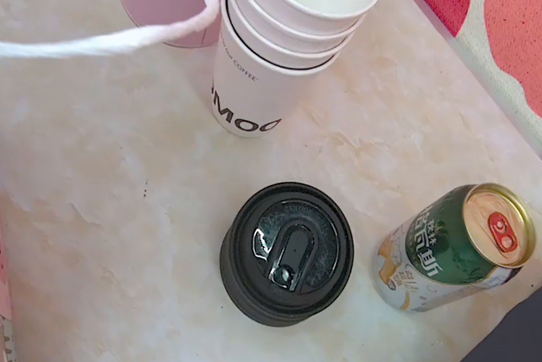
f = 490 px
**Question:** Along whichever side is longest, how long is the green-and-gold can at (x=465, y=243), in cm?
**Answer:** 11.5

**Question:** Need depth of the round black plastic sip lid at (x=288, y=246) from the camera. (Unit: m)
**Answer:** 0.331

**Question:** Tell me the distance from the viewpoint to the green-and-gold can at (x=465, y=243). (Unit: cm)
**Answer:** 30.8

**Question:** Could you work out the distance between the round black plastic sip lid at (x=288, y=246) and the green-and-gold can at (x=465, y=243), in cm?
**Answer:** 11.1

